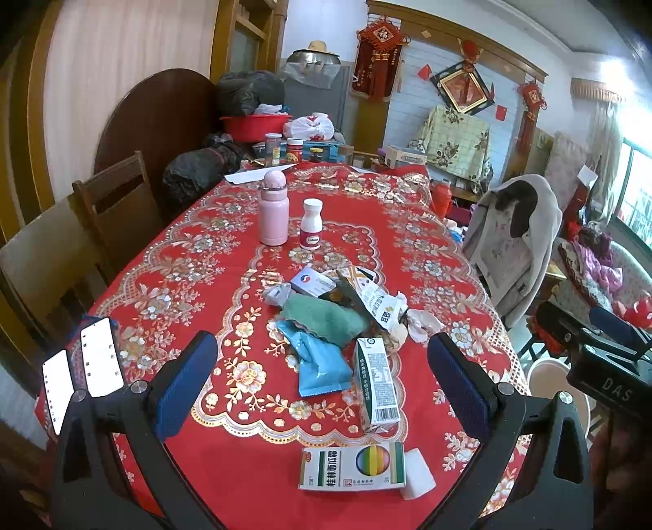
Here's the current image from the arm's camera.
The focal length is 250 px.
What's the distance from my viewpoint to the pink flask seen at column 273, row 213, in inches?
~20.4 in
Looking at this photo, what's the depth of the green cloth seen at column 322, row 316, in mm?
~345 mm
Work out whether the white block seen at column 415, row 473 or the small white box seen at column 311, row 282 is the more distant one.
the small white box
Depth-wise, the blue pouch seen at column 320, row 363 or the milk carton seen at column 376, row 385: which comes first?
the milk carton
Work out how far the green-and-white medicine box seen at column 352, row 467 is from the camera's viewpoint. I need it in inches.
~7.4 in
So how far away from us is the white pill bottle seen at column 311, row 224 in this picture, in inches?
~21.1 in
